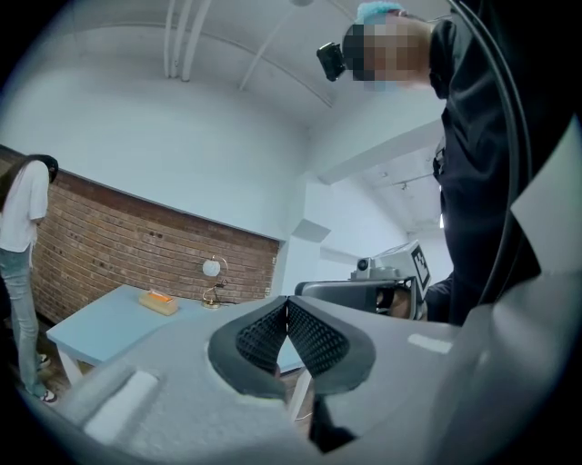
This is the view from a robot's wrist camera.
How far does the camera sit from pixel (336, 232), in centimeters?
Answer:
189.0 cm
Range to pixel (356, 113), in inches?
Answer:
43.3 in
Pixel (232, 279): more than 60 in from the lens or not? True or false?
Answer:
false
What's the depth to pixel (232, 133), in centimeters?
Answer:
114.3 cm
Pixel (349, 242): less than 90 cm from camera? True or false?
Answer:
false
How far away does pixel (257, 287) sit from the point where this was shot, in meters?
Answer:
1.292 m
